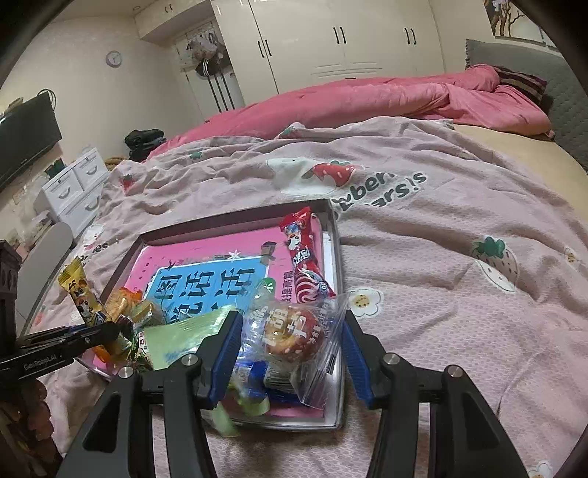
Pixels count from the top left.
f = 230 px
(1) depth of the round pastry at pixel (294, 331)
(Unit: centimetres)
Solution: 10.1 cm
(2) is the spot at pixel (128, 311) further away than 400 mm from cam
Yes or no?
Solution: no
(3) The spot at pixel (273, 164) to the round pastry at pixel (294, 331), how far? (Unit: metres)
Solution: 0.310 m
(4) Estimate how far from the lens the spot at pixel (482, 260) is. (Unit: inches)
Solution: 6.3 in
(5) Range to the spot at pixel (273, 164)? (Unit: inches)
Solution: 13.7 in
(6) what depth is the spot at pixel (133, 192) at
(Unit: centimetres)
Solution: 53.6 cm
